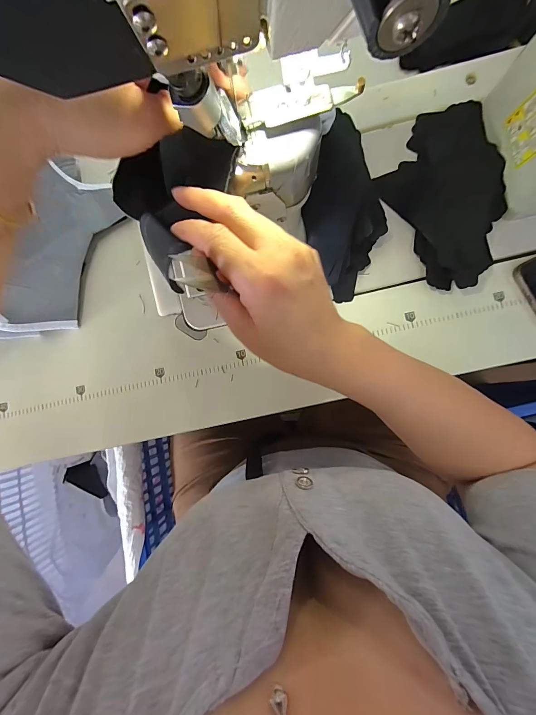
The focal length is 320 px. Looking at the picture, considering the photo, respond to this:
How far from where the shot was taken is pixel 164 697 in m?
0.149

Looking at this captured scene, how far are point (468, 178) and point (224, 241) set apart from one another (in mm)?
302

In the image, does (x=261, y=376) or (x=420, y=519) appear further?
(x=261, y=376)

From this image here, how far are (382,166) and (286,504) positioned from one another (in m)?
0.369

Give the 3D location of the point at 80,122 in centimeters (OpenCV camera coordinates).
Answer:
(-10.0, -12.5, 17.2)

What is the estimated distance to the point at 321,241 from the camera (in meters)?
0.350

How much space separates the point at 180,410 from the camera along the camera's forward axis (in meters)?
0.382

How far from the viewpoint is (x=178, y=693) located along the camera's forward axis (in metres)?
0.146

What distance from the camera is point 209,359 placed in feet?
1.258

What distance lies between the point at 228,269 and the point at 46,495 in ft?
3.247

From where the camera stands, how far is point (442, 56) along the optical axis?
0.390 meters

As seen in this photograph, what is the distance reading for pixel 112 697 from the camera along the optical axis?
0.497ft

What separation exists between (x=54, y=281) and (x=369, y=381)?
0.367 metres

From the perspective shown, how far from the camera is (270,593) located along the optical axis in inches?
6.58

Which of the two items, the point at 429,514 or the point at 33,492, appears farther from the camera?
the point at 33,492

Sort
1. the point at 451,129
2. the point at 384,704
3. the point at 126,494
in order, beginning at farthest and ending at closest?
the point at 126,494, the point at 451,129, the point at 384,704

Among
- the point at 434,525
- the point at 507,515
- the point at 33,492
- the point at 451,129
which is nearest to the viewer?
the point at 434,525

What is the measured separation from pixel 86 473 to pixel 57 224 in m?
0.681

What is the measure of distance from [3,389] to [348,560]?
0.439 m

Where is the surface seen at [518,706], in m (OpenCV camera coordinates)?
(0.103, 0.143, 0.132)

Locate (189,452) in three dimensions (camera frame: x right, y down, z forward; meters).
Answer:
(-0.122, 0.149, 0.504)

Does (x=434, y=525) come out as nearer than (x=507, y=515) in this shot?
Yes

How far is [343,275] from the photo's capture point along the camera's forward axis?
36.0 centimetres
